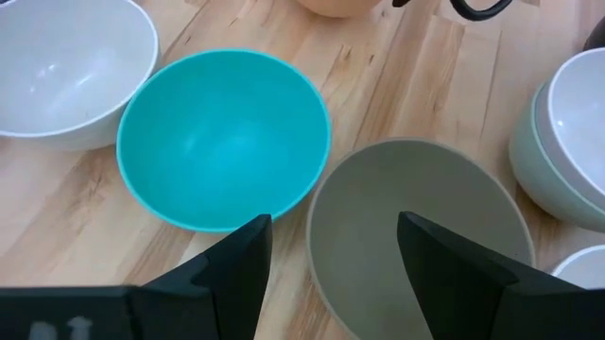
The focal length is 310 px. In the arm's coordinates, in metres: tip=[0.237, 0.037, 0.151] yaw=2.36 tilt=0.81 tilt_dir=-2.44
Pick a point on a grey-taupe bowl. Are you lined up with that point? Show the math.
Grey-taupe bowl: pixel (402, 175)
Spot straight below the gripper: (309, 267)
Offset right in the image ≈ 0.078 m
Offset up in the image ≈ 0.077 m
Image right, in the arm's axes = (cos(yaw), sin(yaw)) = (cos(2.36), sin(2.36)) = (-0.710, 0.704)
Image up, in the arm's axes = (-sin(yaw), cos(yaw)) = (-0.704, -0.710)
Move = offset right * image right + offset up * image up = 0.078 * (-0.710, 0.704) + 0.077 * (-0.704, -0.710) = (-0.110, 0.000) m
Goal = tip + move = (0.237, 0.037) + (-0.110, 0.000) = (0.127, 0.037) m
Length of the move = sqrt((-0.110)^2 + 0.000^2) = 0.110 m
Lined up (within 0.02 m)? 0.110 >= 0.02, so no
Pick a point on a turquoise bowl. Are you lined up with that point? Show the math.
Turquoise bowl: pixel (223, 131)
Spot straight below the gripper: (309, 267)
Offset right in the image ≈ -0.074 m
Offset up in the image ≈ 0.128 m
Image right, in the arm's axes = (cos(yaw), sin(yaw)) = (cos(2.36), sin(2.36)) = (-0.710, 0.704)
Image up, in the arm's axes = (-sin(yaw), cos(yaw)) = (-0.704, -0.710)
Move = offset right * image right + offset up * image up = -0.074 * (-0.710, 0.704) + 0.128 * (-0.704, -0.710) = (-0.038, -0.143) m
Goal = tip + move = (0.237, 0.037) + (-0.038, -0.143) = (0.199, -0.106) m
Length of the move = sqrt((-0.038)^2 + (-0.143)^2) = 0.148 m
Lined up (within 0.02 m)? 0.148 >= 0.02, so no
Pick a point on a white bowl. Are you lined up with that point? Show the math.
White bowl: pixel (80, 45)
Spot straight below the gripper: (309, 267)
Offset right in the image ≈ -0.213 m
Offset up in the image ≈ 0.204 m
Image right, in the arm's axes = (cos(yaw), sin(yaw)) = (cos(2.36), sin(2.36)) = (-0.710, 0.704)
Image up, in the arm's axes = (-sin(yaw), cos(yaw)) = (-0.704, -0.710)
Move = offset right * image right + offset up * image up = -0.213 * (-0.710, 0.704) + 0.204 * (-0.704, -0.710) = (0.008, -0.295) m
Goal = tip + move = (0.237, 0.037) + (0.008, -0.295) = (0.245, -0.258) m
Length of the move = sqrt(0.008^2 + (-0.295)^2) = 0.295 m
Lined up (within 0.02 m)? 0.295 >= 0.02, so no
